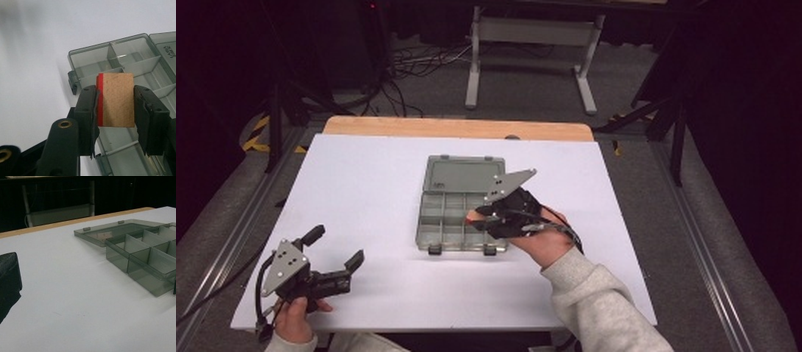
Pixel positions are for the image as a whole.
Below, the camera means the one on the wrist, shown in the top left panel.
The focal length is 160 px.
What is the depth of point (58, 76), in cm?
25.6
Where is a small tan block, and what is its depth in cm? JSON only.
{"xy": [117, 106], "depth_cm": 8.8}
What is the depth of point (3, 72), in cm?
25.3
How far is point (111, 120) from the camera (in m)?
0.089
